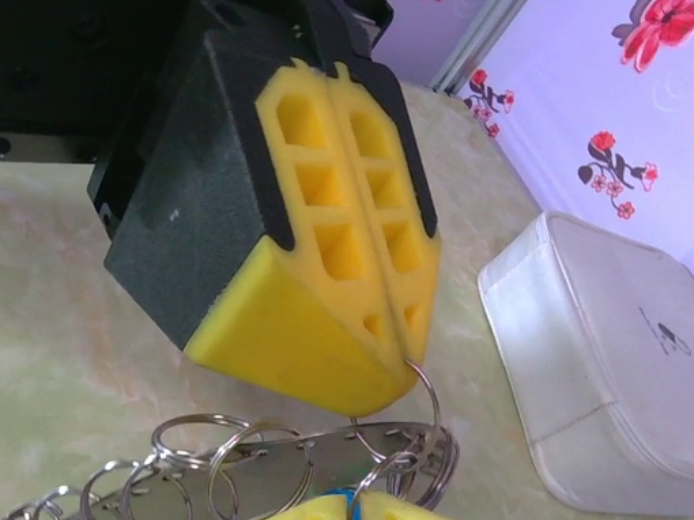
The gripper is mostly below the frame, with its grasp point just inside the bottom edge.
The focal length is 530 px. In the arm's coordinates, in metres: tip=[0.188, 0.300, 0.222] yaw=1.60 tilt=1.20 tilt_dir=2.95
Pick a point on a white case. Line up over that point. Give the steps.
White case: at (647, 418)
Where the gripper would land: below the picture
Offset right in the picture ≈ 0.306 m
Offset up in the picture ≈ 0.151 m
Picture right, in the arm's axes = (cos(yaw), sin(yaw)) = (cos(1.60), sin(1.60)) = (-0.029, 1.000)
Picture up, in the arm's axes = (-sin(yaw), cos(yaw)) = (-1.000, -0.029)
Move = offset right * picture right + offset up * picture up = 0.306 * (-0.029, 1.000) + 0.151 * (-1.000, -0.029) = (-0.160, 0.302) m
New position = tip + move = (0.188, 0.300) + (-0.160, 0.302) = (0.028, 0.602) m
Length of the move = sqrt((-0.160)^2 + 0.302^2) = 0.342 m
Lined up before moving (within 0.02 m)? 0.342 >= 0.02, so no
